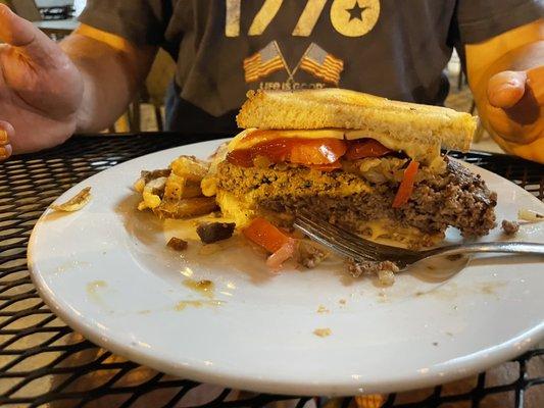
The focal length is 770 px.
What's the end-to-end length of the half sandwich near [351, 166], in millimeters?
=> 129 mm
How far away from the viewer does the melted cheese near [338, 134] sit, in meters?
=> 0.35 m
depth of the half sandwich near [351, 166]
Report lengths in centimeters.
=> 36 cm
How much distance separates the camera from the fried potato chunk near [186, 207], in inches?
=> 15 in
